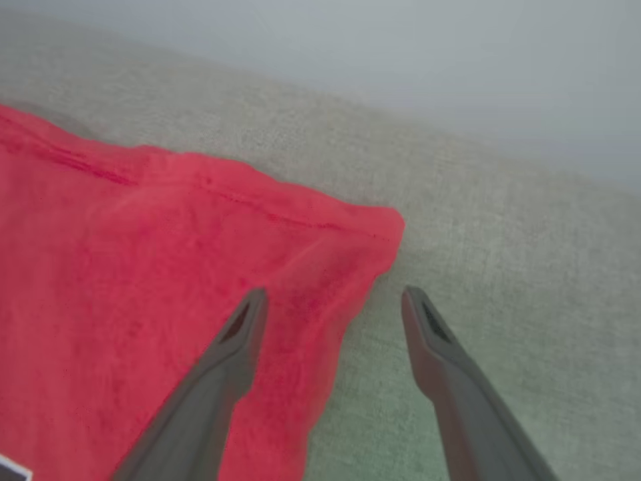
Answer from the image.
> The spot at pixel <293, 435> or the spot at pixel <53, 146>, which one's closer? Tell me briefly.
The spot at pixel <293, 435>, by the look of it.
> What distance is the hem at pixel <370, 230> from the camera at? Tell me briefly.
It's roughly 176 millimetres from the lens.
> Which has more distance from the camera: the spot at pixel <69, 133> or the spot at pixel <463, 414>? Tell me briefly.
The more distant is the spot at pixel <69, 133>.
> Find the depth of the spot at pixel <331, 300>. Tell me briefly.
The camera is 156 millimetres from the spot at pixel <331, 300>.
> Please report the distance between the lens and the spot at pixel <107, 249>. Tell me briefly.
It's about 168 millimetres away.
